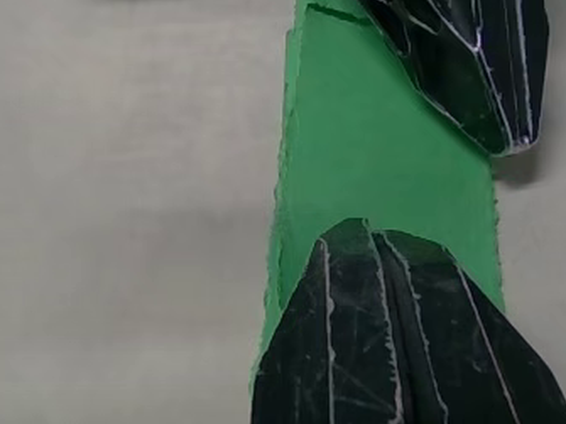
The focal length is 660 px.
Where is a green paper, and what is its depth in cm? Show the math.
Location: (372, 129)
Edges: (282, 131), (474, 144)
Size in the image = sqrt((474 - 282)**2 + (144 - 131)**2) = 192 px
Physical size ~ 3.3 cm
Depth = focal length * physical size / size in the image = 660 * 3.3 / 192 = 11.3 cm
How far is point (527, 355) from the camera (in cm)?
6.9
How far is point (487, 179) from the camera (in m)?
0.114
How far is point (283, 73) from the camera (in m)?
0.123
